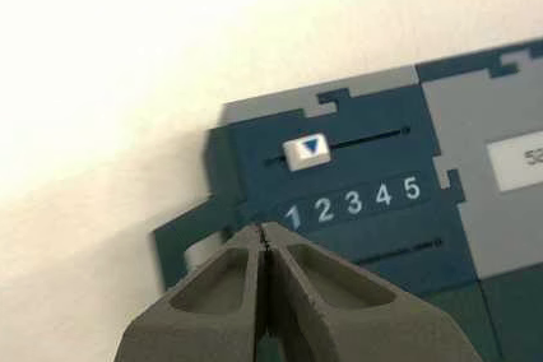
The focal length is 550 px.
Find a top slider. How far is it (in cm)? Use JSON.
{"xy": [309, 151], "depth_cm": 25.4}
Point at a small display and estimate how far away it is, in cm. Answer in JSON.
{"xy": [537, 158], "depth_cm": 27.1}
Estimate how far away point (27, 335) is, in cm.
31.8
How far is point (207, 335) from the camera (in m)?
0.081
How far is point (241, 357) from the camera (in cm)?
7.5
